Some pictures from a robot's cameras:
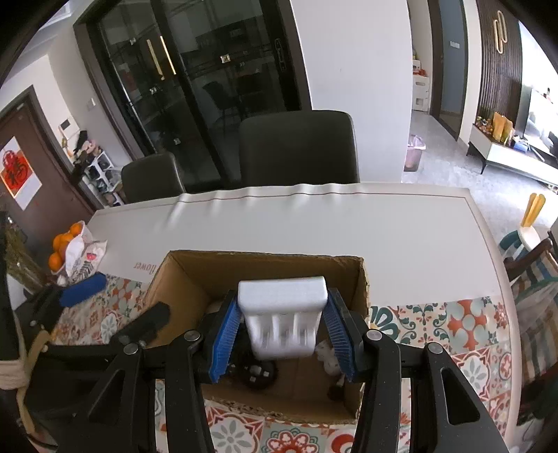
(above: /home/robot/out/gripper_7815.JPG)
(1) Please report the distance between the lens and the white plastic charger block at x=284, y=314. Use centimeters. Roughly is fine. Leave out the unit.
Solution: 11
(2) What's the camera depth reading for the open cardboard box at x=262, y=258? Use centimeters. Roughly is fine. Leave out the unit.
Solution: 22
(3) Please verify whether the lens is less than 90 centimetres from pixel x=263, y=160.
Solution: Yes
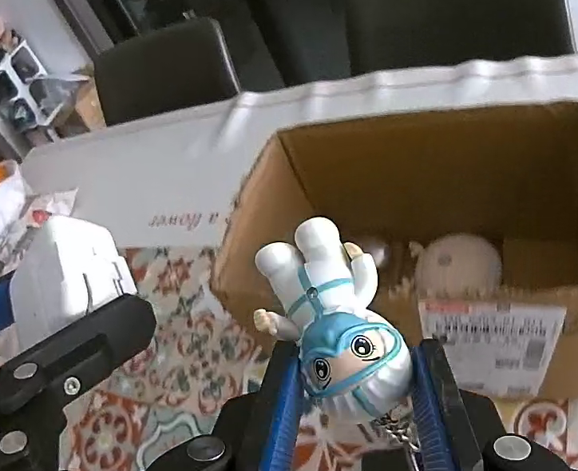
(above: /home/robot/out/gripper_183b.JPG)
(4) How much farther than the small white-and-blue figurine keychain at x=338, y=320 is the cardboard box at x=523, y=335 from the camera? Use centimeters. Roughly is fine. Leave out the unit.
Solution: 12
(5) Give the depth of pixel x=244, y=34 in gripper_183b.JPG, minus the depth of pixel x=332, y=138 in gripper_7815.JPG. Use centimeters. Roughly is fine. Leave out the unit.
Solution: 123
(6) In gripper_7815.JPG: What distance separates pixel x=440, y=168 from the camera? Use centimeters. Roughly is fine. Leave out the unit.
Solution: 153
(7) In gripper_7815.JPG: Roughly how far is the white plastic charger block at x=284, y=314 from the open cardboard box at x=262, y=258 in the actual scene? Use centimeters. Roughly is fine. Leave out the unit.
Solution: 11
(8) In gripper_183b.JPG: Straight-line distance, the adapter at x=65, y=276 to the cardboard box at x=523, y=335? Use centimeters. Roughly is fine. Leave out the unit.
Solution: 22
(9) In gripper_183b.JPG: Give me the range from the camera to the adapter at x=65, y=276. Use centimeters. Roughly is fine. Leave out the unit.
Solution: 14
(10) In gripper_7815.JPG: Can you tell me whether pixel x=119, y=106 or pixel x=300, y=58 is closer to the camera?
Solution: pixel x=300, y=58
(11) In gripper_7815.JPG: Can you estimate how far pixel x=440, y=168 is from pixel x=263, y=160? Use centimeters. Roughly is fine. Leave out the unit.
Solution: 181
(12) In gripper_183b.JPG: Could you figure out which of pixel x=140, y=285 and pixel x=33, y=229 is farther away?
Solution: pixel x=33, y=229
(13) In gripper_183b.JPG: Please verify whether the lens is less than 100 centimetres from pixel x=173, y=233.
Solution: Yes
